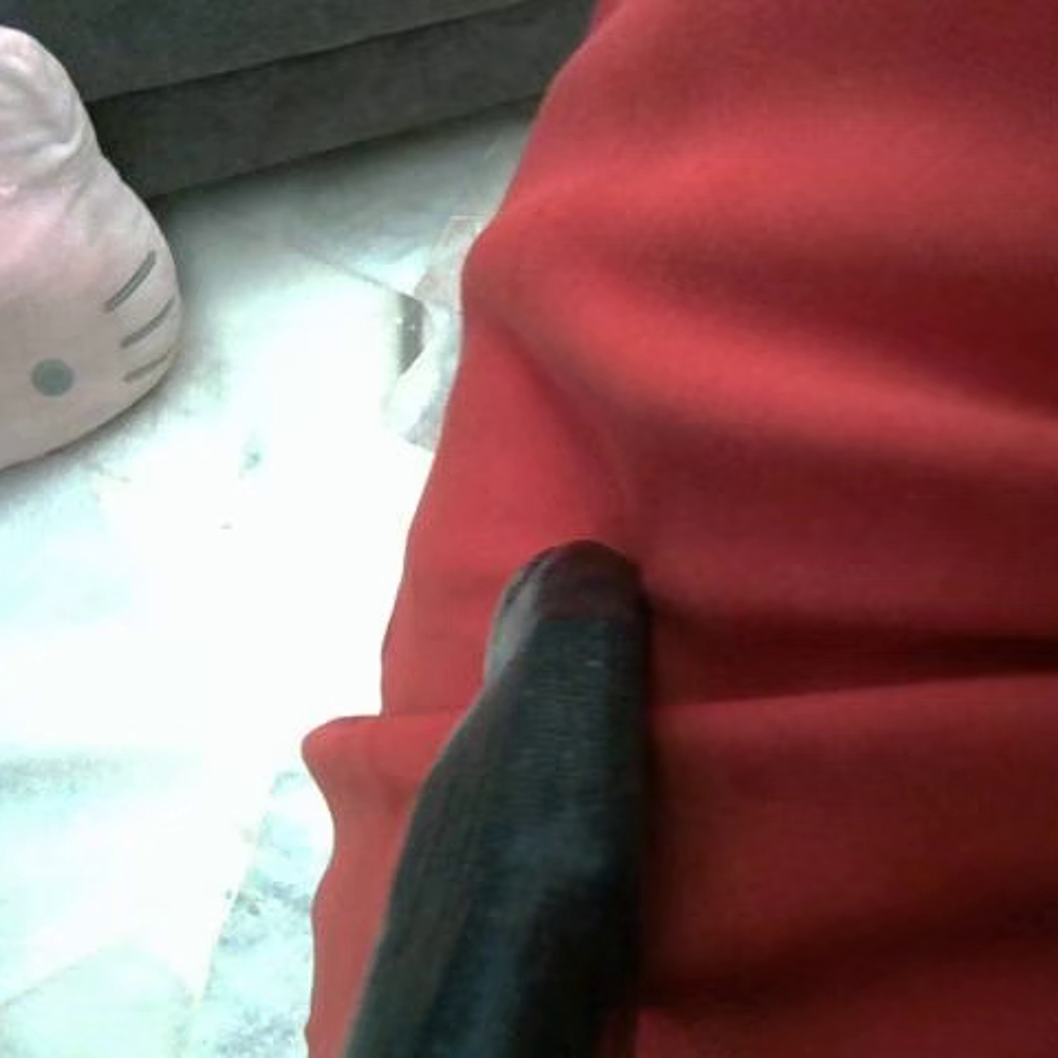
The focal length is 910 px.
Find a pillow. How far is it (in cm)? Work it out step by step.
Location: (31, 245)
Endpoints: (51, 56), (51, 450)
Span in pixels = 450 - 56 = 394 px
True span: about 31.2 cm
Depth = focal length * true span / span in pixels = 910 * 31.2 / 394 = 72.1 cm
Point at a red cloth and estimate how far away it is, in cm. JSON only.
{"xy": [913, 441], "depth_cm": 6.5}
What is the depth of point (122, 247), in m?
0.756
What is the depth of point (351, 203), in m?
0.992
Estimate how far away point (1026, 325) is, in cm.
6.4
